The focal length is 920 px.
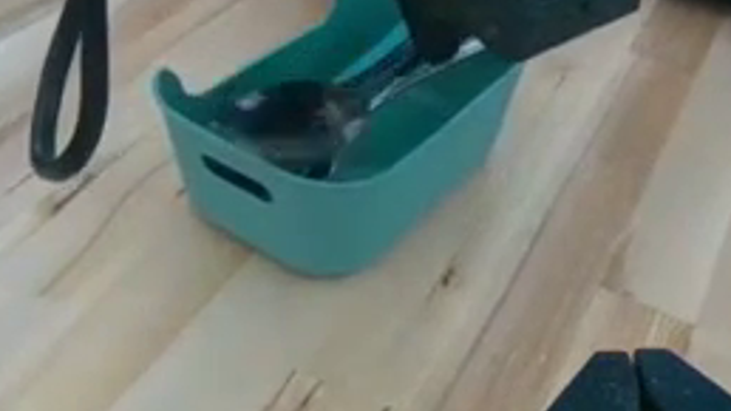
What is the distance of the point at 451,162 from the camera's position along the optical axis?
0.39 meters

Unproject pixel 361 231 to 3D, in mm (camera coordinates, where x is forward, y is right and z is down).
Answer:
(362, 0, 10)

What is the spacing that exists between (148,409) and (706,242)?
24.8cm

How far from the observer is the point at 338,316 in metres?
0.36

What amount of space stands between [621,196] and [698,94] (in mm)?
110

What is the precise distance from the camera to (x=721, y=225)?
0.42 metres

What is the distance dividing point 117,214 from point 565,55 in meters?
0.26

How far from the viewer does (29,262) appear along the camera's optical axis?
0.38m

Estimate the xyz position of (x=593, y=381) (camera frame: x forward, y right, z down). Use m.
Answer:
(0.093, 0.024, 0.018)

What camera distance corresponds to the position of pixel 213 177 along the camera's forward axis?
37.0 cm

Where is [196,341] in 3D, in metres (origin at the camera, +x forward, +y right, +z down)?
(0.354, -0.059, 0.050)

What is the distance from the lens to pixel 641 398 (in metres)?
0.09

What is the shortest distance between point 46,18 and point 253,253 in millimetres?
196

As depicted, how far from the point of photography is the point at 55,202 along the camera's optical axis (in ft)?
1.33

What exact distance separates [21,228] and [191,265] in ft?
0.22

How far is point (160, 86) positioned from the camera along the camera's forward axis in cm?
36.8

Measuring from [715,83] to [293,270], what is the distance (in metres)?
0.28

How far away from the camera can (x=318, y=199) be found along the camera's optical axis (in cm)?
34.4

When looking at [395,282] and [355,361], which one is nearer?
[355,361]
